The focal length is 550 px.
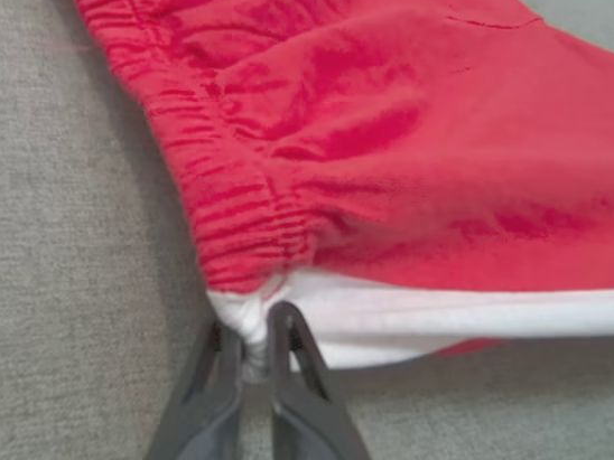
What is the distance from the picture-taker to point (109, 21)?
16.0 cm

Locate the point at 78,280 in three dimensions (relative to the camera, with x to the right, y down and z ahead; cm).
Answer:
(-5.3, 1.2, 12.5)

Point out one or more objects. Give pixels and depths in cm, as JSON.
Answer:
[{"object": "garment", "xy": [401, 131], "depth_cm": 17.9}]

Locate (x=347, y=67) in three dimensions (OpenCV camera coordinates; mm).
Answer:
(12, -51, 180)

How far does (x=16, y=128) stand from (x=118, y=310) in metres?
0.059

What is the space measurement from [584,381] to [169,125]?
0.145m

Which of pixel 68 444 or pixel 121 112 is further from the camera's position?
pixel 121 112

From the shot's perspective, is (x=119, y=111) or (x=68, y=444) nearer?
(x=68, y=444)

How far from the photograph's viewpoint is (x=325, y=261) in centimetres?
13.3

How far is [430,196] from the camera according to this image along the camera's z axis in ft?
0.484

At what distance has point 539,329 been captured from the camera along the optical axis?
0.147m

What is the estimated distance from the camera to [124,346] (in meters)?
0.121

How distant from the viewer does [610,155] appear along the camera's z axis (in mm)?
195

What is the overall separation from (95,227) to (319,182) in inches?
2.22

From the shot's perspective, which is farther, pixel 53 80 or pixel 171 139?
pixel 53 80

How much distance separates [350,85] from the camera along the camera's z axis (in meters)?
0.179

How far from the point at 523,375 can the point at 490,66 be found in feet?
0.422

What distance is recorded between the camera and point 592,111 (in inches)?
9.32
